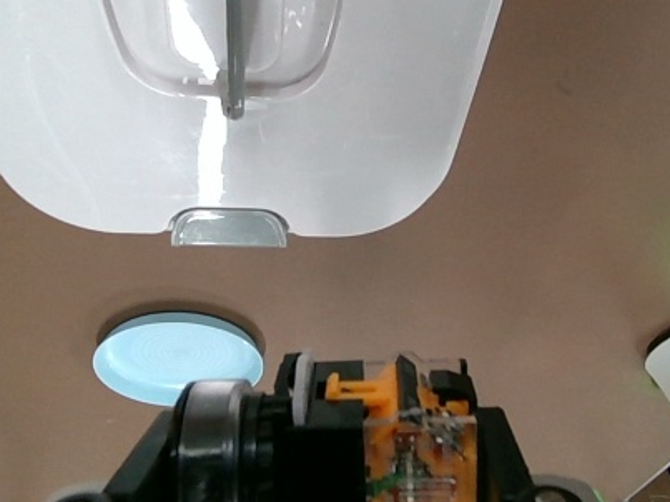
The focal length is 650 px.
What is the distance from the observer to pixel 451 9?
26.9 cm

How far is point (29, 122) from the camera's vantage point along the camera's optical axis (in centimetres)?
30.1

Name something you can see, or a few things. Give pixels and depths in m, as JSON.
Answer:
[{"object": "orange switch", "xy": [383, 391], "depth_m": 0.141}]

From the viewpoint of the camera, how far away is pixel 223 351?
2.402 feet

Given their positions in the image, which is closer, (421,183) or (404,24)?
(404,24)

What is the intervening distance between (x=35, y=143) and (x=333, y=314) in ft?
1.451

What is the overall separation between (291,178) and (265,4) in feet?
0.328

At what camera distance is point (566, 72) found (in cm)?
47.6

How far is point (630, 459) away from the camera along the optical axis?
111.1cm

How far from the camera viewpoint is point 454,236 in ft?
2.034

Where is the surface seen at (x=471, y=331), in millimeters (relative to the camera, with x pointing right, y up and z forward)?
(160, -94, 755)

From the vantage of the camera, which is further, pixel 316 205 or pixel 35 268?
pixel 35 268

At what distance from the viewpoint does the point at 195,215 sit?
35.5 centimetres

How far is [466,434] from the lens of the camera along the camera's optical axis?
13.3 centimetres

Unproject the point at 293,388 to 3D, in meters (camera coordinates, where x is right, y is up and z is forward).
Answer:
(-0.009, -0.030, 0.144)

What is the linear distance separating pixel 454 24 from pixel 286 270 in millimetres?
400

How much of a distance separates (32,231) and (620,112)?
1.695 ft

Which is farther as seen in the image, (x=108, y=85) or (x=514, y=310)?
(x=514, y=310)
